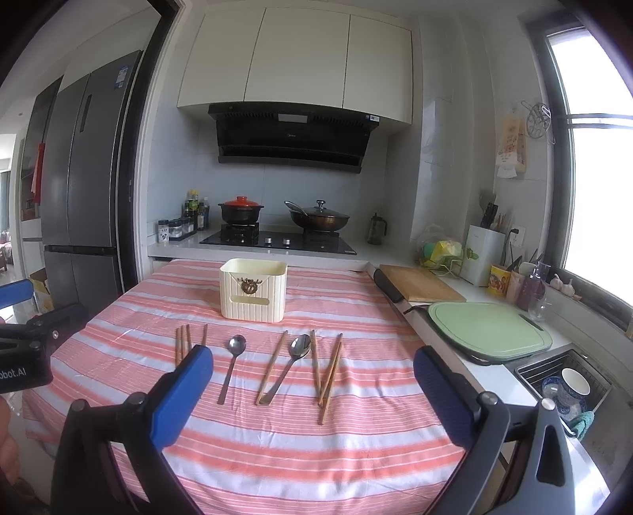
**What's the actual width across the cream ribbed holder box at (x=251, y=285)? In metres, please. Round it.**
Roughly 0.16 metres.

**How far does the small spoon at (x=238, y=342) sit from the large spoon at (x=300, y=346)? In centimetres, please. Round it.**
About 13 centimetres apart.

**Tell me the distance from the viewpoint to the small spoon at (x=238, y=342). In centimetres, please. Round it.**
47 centimetres or so.

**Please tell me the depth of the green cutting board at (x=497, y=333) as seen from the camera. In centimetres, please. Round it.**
It's about 47 centimetres away.

